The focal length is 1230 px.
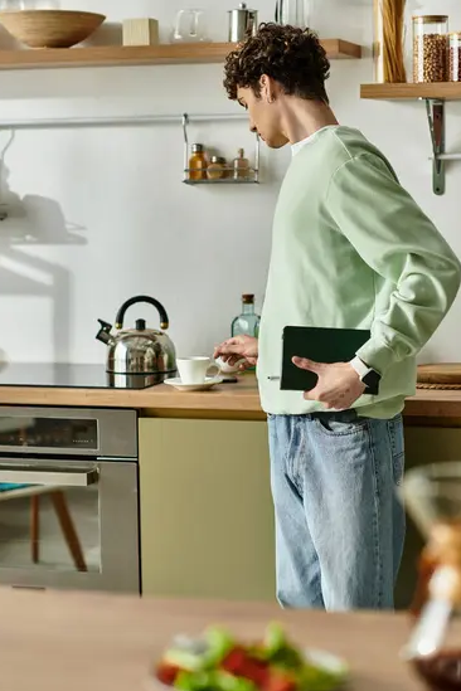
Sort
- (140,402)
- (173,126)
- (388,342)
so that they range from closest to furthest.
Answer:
(388,342) < (140,402) < (173,126)

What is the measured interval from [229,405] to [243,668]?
1.87 m

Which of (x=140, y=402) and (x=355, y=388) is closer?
(x=355, y=388)

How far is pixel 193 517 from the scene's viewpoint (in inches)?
124

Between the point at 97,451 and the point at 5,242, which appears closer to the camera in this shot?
the point at 97,451

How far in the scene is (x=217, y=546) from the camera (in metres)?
3.13

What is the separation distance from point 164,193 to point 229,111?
0.32 meters

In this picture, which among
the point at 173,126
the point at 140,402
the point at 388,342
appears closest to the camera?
the point at 388,342

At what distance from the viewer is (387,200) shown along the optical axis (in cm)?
234

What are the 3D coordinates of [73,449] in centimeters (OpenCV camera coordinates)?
(-41, 27, 318)

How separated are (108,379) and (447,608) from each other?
2.28 meters

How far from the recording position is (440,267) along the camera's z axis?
2293 mm

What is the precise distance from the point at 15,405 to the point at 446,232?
1.32 metres

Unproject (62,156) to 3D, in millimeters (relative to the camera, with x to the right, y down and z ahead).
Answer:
(-519, -583, 3781)

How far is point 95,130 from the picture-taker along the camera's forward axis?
3.75 metres

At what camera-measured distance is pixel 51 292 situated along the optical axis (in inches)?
151

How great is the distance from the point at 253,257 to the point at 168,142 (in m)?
0.43

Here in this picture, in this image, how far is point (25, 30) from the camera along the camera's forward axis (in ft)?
11.8

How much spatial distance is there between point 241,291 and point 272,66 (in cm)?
125

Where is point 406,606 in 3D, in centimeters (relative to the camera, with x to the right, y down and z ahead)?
(43, 64, 303)

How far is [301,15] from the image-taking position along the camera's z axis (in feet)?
11.1

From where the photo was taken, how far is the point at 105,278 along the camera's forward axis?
379 centimetres

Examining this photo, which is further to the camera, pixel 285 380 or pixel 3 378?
pixel 3 378
